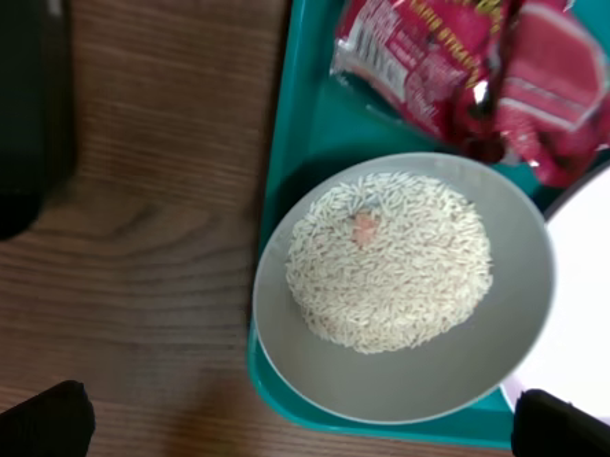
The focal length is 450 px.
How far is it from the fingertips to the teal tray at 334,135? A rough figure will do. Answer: 133 millimeters
